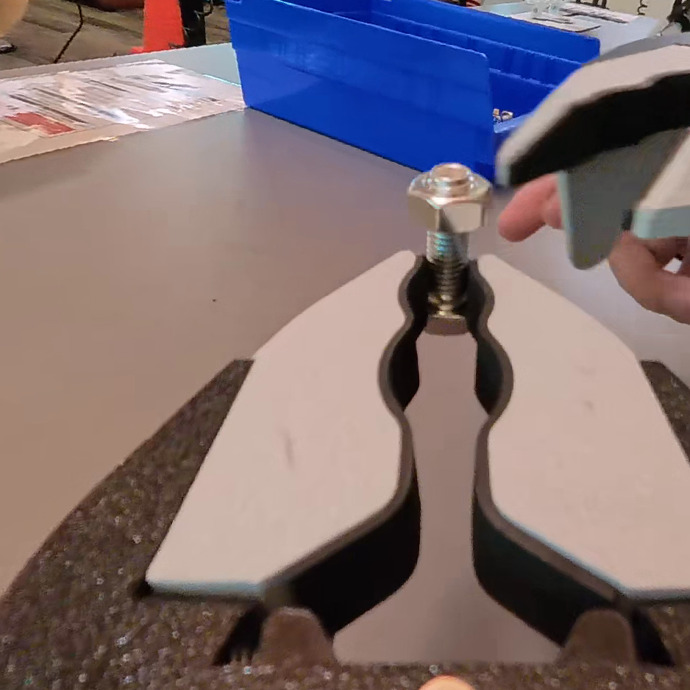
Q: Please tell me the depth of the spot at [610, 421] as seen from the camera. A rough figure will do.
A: 8 cm
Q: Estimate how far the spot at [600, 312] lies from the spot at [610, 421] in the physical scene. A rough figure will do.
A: 27 cm
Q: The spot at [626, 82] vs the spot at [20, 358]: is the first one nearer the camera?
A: yep
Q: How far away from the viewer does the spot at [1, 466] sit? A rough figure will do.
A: 23 cm
